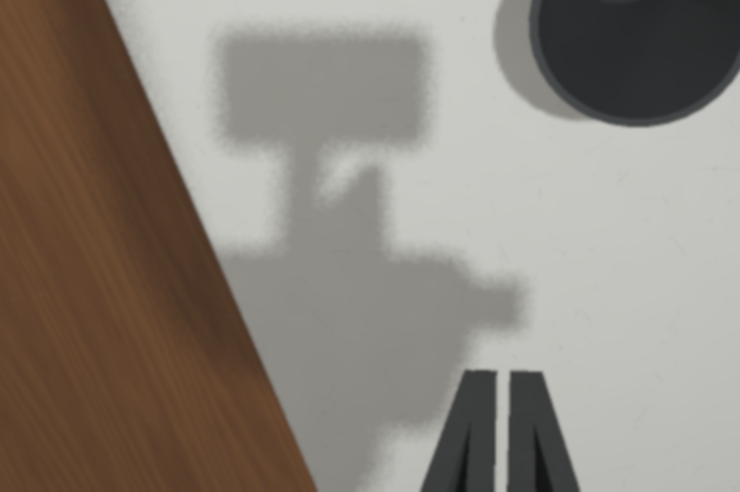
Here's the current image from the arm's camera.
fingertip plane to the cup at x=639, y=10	12.5 inches
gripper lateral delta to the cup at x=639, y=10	1.9 inches right
